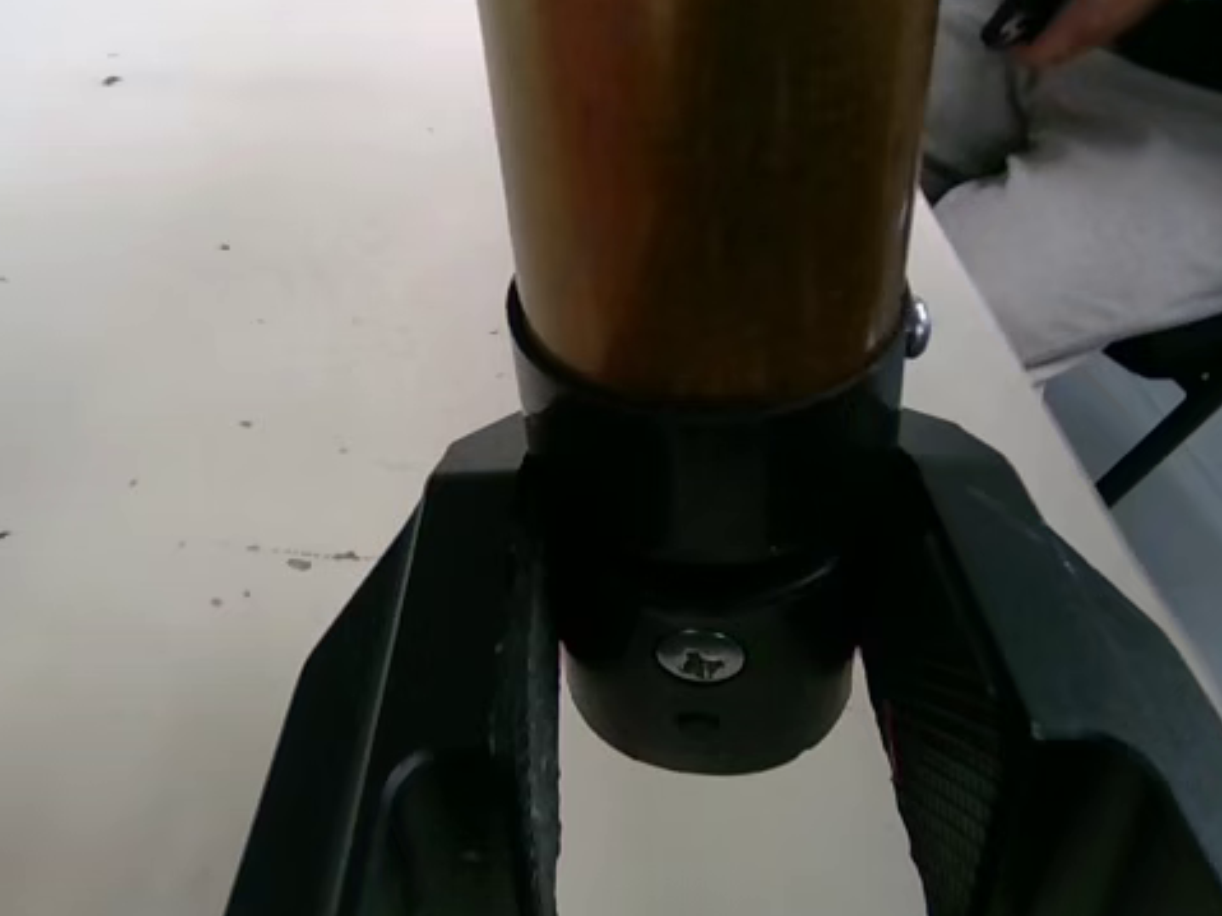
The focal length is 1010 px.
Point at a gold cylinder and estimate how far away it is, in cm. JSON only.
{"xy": [662, 108], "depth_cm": 5.7}
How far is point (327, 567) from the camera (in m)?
0.176
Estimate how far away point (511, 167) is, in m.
0.065
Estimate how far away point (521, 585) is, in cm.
6.9
